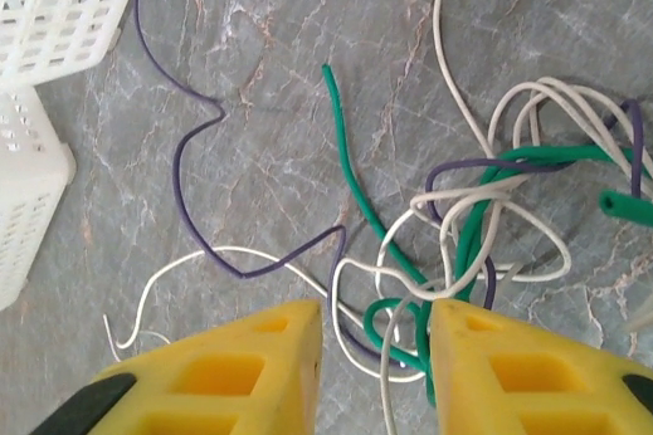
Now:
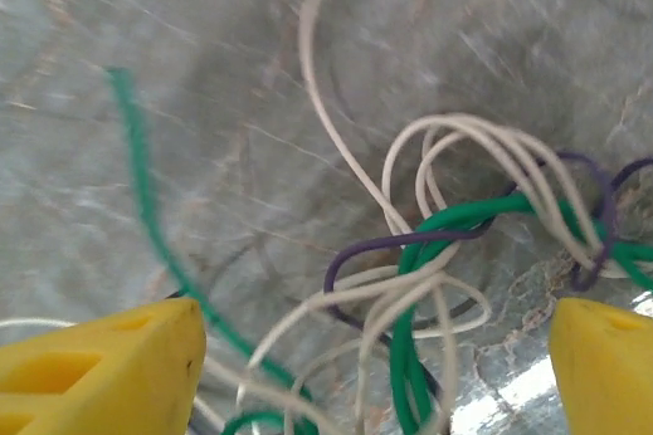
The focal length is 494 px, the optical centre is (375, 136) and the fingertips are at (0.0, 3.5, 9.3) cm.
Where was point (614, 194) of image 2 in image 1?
out of view
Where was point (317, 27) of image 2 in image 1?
[440, 21]
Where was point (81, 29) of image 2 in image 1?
[280, 44]
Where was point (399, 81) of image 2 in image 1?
[507, 58]
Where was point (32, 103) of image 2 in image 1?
[251, 101]
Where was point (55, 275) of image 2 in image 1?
[271, 225]
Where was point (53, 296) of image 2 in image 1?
[270, 239]
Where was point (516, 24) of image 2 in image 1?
out of view
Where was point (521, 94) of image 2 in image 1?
[615, 58]
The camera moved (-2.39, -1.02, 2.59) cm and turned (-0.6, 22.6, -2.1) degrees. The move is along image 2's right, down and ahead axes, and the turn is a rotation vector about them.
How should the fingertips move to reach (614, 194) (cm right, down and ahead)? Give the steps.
Same point in image 1: out of view, so can't triangulate
Depth ≈ 10.9 cm
Right of the camera = (x - centre x) × depth / focal length = (614 - 375) × 10.9 / 494 = 5.3 cm
Down from the camera = (y - centre y) × depth / focal length = (194 - 136) × 10.9 / 494 = 1.3 cm
From the fingertips = (right, down, depth) - fingertips = (5.3, 1.3, 10.9) - (0.0, 3.5, 9.3) = (5.3, -2.2, 1.6) cm
If I closed now, would that point be between the fingertips? no
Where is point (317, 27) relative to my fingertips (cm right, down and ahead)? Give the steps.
Same point in image 1: (440, 21)
Lens distortion: small
Without the rotation = (440, 21) rotated by (0.6, -22.6, 2.1) degrees = (246, 11)
Disparity in x = 246 - 317 = -71 px
Pixels from centre = 246 - 375 = -129 px
Depth = (focal length × move right - pixels from centre × move ahead) / disparity = (494 × (-2.39) - (-129) × 2.59) / (-71) = (-1180.66 - (-334.11)) / (-71) = -846.55 / (-71) = 11.9 cm
Right of the camera = (x - centre x) × depth / focal length = (317 - 375) × 11.9 / 494 = -1.4 cm
Down from the camera = (y - centre y) × depth / focal length = (27 - 136) × 11.9 / 494 = -2.6 cm
From the fingertips = (right, down, depth) - fingertips = (-1.4, -2.6, 11.9) - (0.0, 3.5, 9.3) = (-1.4, -6.1, 2.6) cm
If I closed now, would that point be between the fingertips? no
